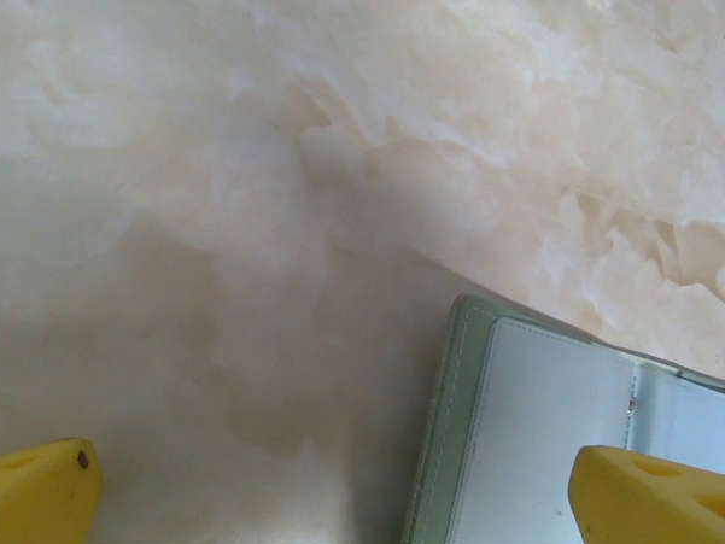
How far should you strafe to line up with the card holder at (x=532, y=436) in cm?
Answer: right: 5.3 centimetres
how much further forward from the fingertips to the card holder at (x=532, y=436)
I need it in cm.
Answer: about 2.8 centimetres
